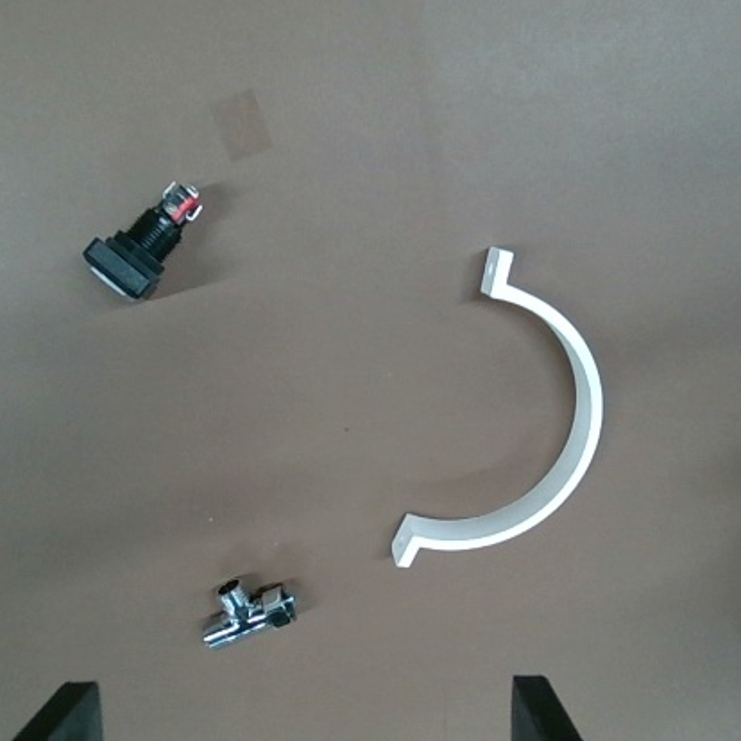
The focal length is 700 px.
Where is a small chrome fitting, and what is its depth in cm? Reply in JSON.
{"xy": [251, 613], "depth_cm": 43.1}
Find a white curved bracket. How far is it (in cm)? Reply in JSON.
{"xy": [587, 416], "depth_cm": 40.3}
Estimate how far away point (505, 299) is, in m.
0.38
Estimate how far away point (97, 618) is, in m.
0.44
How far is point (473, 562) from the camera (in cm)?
44.6
